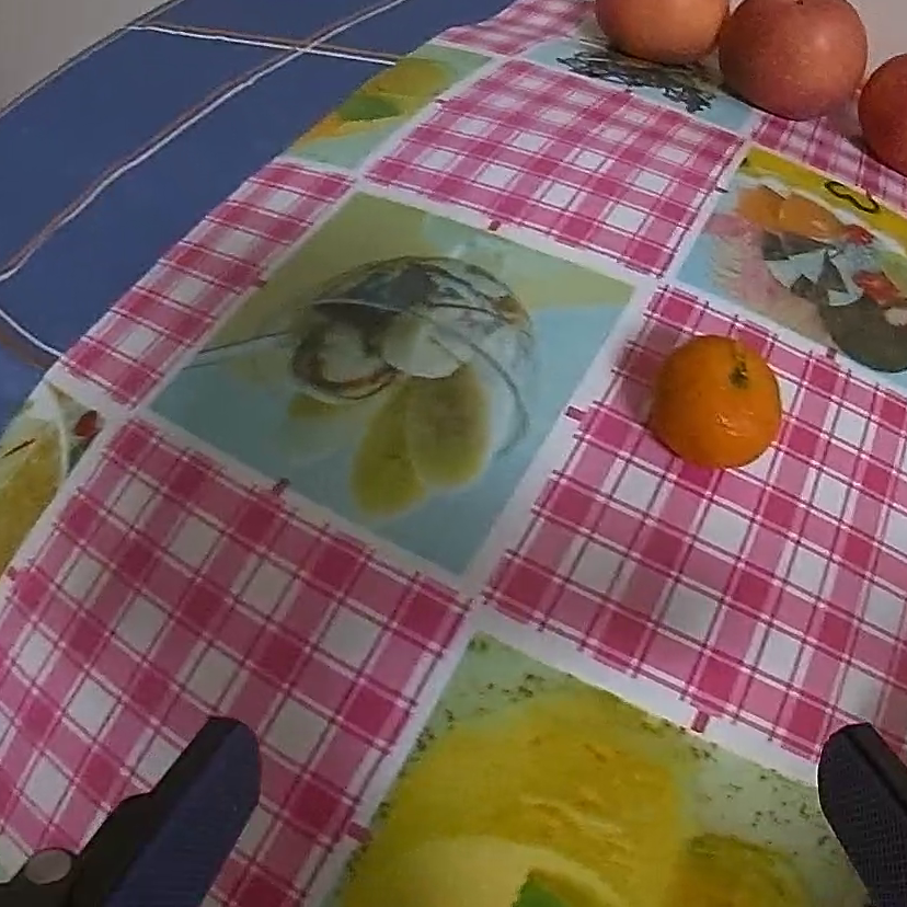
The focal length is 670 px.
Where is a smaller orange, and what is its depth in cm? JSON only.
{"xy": [714, 414], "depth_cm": 16.2}
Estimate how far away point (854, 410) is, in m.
0.193
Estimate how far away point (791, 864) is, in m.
0.137
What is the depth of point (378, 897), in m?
0.130
